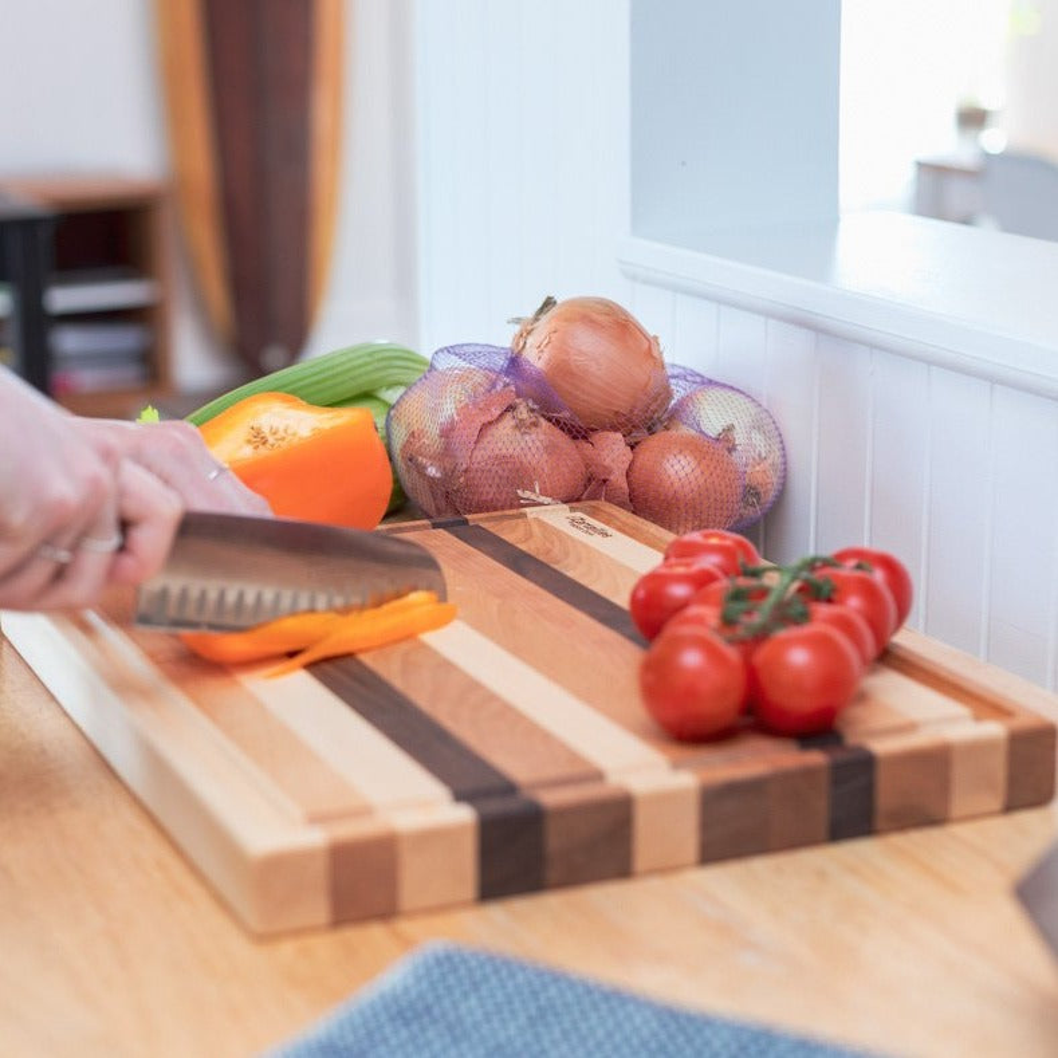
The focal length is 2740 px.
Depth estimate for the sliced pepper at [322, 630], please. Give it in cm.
134.4 centimeters
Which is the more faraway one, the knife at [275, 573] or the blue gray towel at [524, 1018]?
the knife
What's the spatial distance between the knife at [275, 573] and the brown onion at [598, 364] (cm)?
37.2 centimeters
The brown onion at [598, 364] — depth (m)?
1.633 meters
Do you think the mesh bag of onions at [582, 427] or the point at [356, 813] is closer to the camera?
the point at [356, 813]
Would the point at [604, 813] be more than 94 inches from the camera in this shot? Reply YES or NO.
NO
